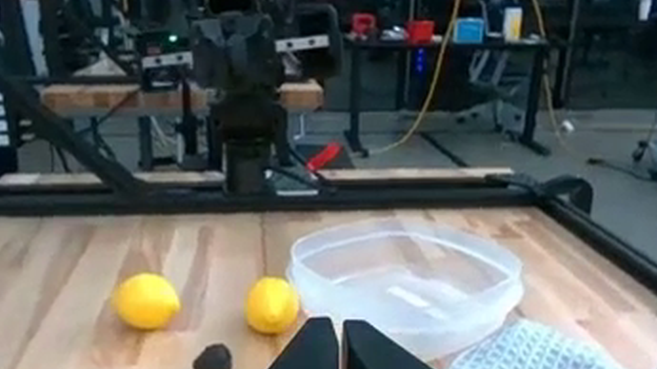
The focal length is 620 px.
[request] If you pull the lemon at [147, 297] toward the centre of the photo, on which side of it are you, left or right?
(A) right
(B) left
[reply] A
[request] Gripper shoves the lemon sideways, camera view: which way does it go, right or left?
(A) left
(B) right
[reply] A
